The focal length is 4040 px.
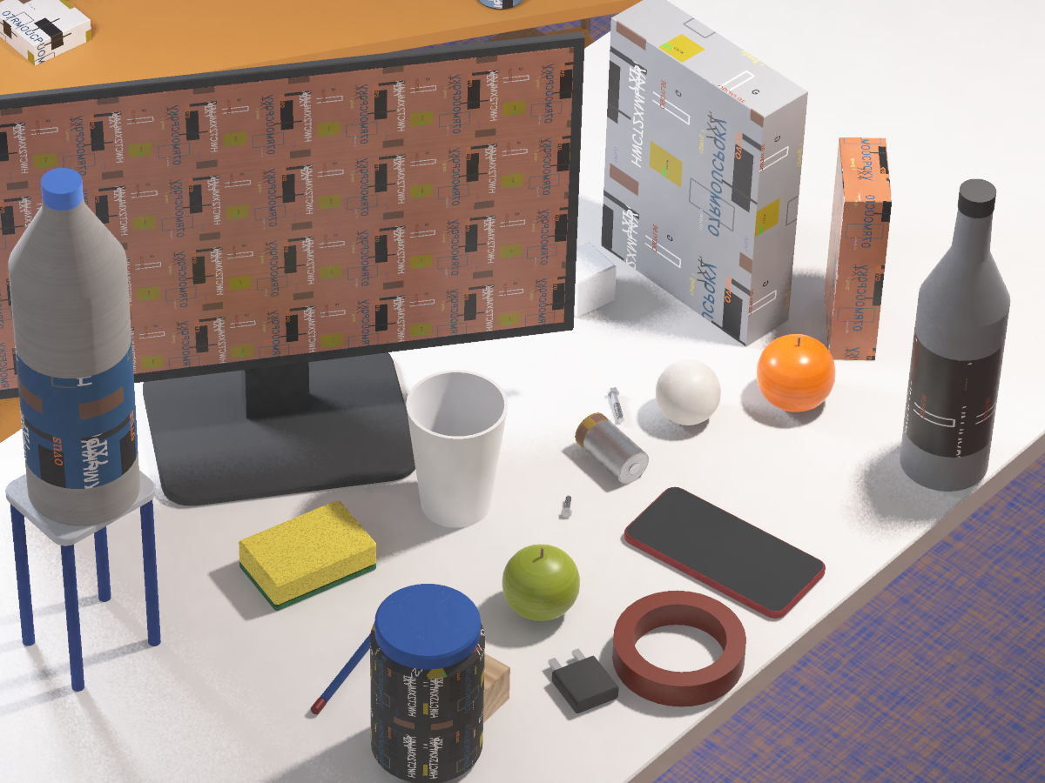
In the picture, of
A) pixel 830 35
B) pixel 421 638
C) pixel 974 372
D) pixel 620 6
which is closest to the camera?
pixel 421 638

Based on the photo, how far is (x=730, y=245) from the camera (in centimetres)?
351.3

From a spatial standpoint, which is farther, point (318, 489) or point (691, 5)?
point (691, 5)

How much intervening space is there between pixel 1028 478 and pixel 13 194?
1643 millimetres

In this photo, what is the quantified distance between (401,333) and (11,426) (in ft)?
3.98

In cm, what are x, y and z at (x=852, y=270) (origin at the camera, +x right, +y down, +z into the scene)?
(28.5, -10.5, 348.5)

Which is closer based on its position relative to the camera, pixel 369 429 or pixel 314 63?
pixel 314 63

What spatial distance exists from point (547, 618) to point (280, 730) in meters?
0.24

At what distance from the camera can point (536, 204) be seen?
3360mm

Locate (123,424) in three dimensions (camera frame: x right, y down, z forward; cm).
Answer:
(-30.5, 2.6, 309.0)

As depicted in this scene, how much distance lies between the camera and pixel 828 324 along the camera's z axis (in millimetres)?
3566

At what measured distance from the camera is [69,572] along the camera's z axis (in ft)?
10.34

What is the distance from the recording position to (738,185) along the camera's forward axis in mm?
3463

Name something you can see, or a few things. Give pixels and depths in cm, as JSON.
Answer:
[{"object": "bottle", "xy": [957, 354], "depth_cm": 333.1}]

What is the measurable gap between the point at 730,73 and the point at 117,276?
672mm

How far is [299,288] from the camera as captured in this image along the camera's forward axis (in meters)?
3.37

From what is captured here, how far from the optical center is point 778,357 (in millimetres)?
3470

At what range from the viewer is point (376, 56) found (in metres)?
3.23
